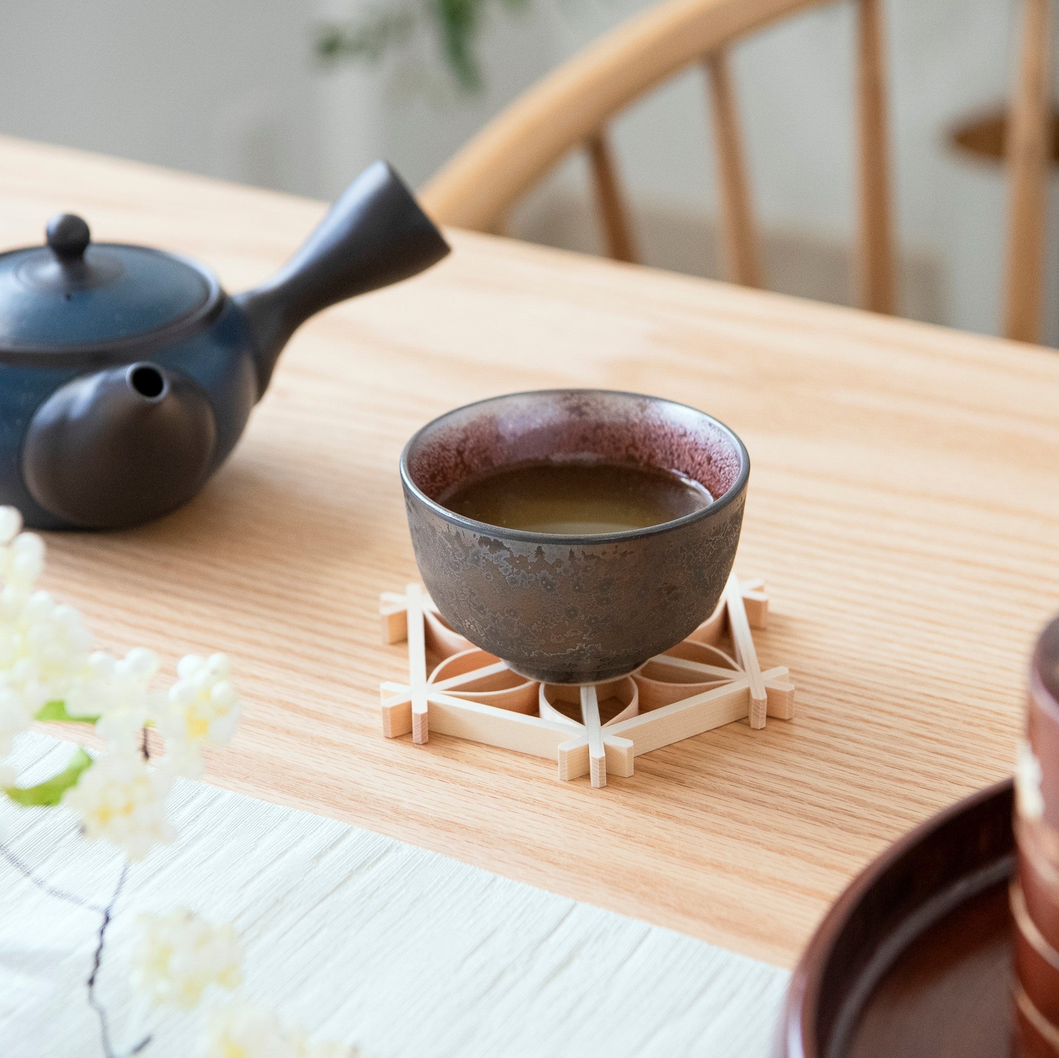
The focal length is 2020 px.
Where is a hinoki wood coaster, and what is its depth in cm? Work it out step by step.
Location: (583, 709)
Edges: (380, 691), (793, 688)
Size in pixels = sqrt((793 - 380)**2 + (691 - 688)**2) = 413 px
True size ~ 11.1 cm
Depth = focal length * true size / size in pixels = 2020 * 11.1 / 413 = 54.3 cm
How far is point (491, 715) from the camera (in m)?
0.535
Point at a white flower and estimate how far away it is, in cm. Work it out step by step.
Location: (198, 711)
Edges: (180, 774), (215, 654)
Size in pixels = sqrt((215 - 180)**2 + (774 - 654)**2) = 125 px
True size ~ 2.5 cm
Depth = focal length * true size / size in pixels = 2020 * 2.5 / 125 = 40.4 cm
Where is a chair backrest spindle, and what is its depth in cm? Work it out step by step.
Location: (732, 178)
Edges: (715, 53), (747, 286)
Size in pixels = sqrt((747 - 715)**2 + (286 - 53)**2) = 235 px
True size ~ 11.7 cm
Depth = focal length * true size / size in pixels = 2020 * 11.7 / 235 = 100.6 cm
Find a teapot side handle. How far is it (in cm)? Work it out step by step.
Location: (342, 261)
Edges: (253, 335), (414, 199)
Size in pixels = sqrt((414 - 253)**2 + (335 - 199)**2) = 211 px
True size ~ 6.7 cm
Depth = focal length * true size / size in pixels = 2020 * 6.7 / 211 = 64.1 cm
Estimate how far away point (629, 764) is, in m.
0.525
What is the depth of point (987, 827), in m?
0.467
